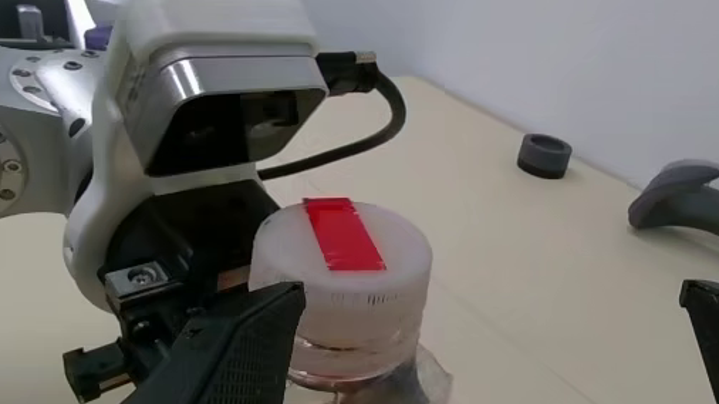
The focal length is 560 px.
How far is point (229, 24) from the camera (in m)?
0.12
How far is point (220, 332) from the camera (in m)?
0.07
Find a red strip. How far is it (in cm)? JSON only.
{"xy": [346, 235], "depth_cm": 13.5}
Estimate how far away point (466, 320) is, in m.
0.42
